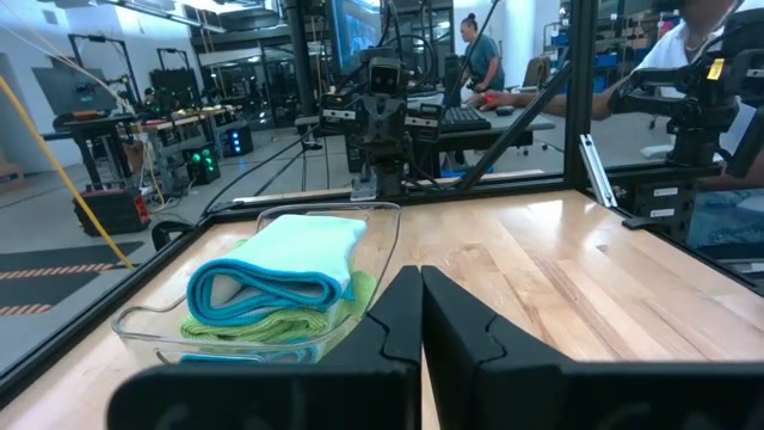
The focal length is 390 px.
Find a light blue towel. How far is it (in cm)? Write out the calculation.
Location: (284, 272)
Endpoints: (188, 282), (350, 255)
Span in the image = √((350 − 188)² + (282 − 255)²) = 164 px
Real span ≈ 11.2 cm
Depth = focal length × real span ÷ span in the image = 390 × 11.2 ÷ 164 = 26.6 cm
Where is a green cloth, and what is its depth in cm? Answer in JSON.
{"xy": [290, 324], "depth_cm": 25.7}
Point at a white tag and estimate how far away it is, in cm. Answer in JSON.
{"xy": [666, 191], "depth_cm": 75.3}
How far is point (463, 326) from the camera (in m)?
0.070
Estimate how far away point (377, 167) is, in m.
0.766
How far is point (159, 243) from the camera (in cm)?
70.4
